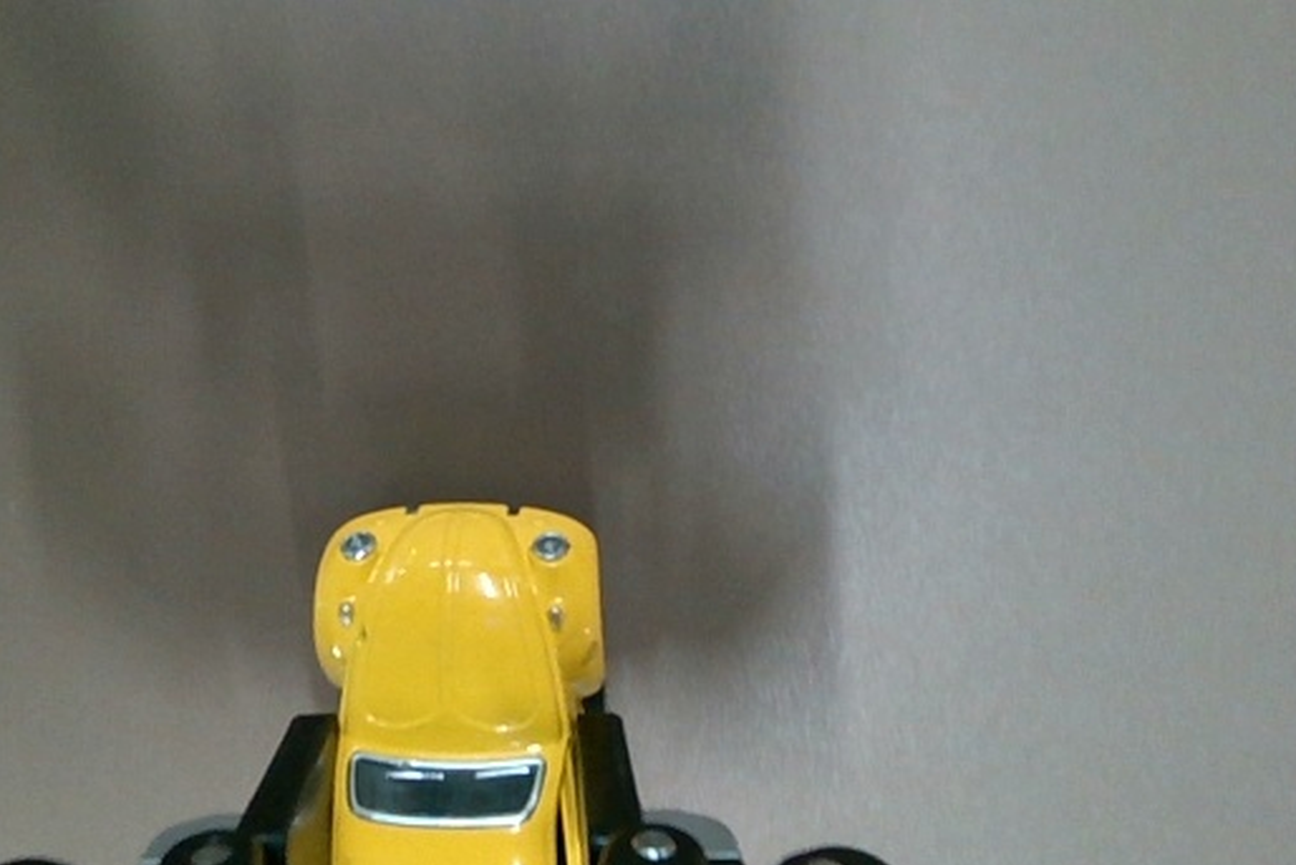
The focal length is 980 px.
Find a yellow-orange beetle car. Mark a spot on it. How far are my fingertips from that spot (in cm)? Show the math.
Where the fingertips would meet: at (459, 760), depth ~ 16.4 cm
Yellow-orange beetle car: at (457, 614), depth ~ 13.6 cm
Forward = object depth - fingertip depth = 13.6 - 16.4 = -2.8 cm
Right of the fingertips ~ 0.2 cm
Down from the fingertips ~ -3.1 cm
Straight-line distance = sqrt(forward**2 + right**2 + down**2) = sqrt((-2.8)**2 + 0.2**2 + (-3.1)**2) = 4.2 cm
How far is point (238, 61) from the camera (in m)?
0.164
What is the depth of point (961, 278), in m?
0.156
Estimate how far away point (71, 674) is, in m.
0.182
